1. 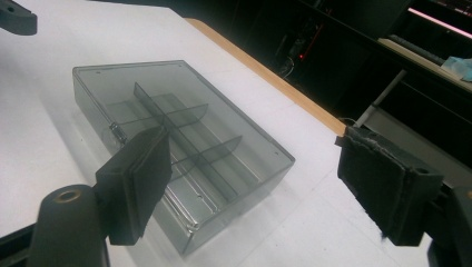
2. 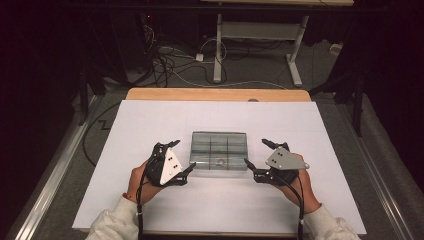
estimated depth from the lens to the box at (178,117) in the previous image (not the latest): 26.3 centimeters
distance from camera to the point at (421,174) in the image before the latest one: 6.4 centimeters
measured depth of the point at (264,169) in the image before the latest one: 25.0 centimeters
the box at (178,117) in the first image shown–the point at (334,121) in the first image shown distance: 32.9 centimeters
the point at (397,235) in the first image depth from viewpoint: 7.0 centimeters
